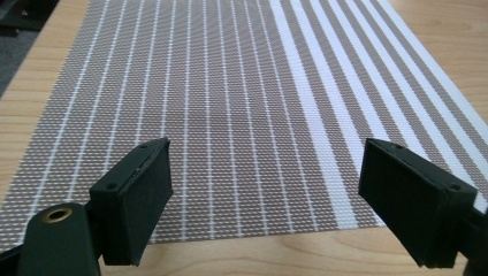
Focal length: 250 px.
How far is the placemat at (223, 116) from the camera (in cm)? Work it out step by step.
Physical size ~ 30.1 cm
Opposite edges: (38, 125), (471, 106)
Size in the image = sqrt((471 - 38)**2 + (125 - 106)**2) = 433 px
Depth = focal length * physical size / size in the image = 250 * 30.1 / 433 = 17.4 cm
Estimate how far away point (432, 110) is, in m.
0.190
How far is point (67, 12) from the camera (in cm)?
18.3
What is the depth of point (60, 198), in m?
0.112
